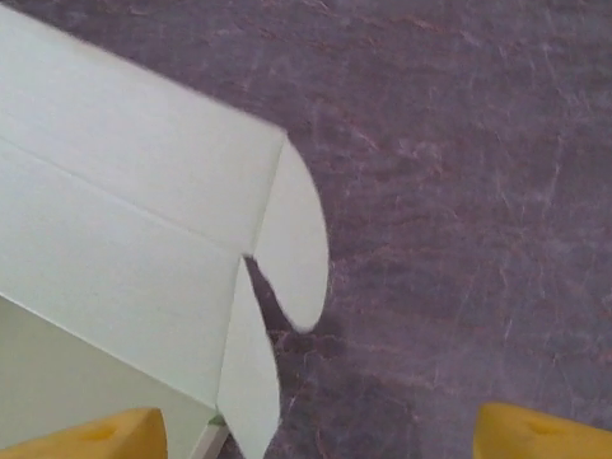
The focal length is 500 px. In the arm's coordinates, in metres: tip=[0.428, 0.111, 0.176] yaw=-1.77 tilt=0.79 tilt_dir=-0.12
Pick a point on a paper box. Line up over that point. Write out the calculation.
Paper box: at (102, 197)
Going straight down, the gripper lands at: (342, 417)
Gap right in the image ≈ -0.066 m
Gap up in the image ≈ 0.062 m
Image right, in the arm's axes = (cos(yaw), sin(yaw)) = (cos(-1.77), sin(-1.77)) = (-0.198, -0.980)
Image up, in the arm's axes = (-sin(yaw), cos(yaw)) = (0.980, -0.198)
Move = gap right × image right + gap up × image up = -0.066 × (-0.198, -0.980) + 0.062 × (0.980, -0.198) = (0.074, 0.052) m
New position = tip + move = (0.428, 0.111) + (0.074, 0.052) = (0.502, 0.163) m
Length of the move = √(0.074² + 0.052²) = 0.090 m
Already lined up (within 0.02 m)? 0.090 ≥ 0.02, so no
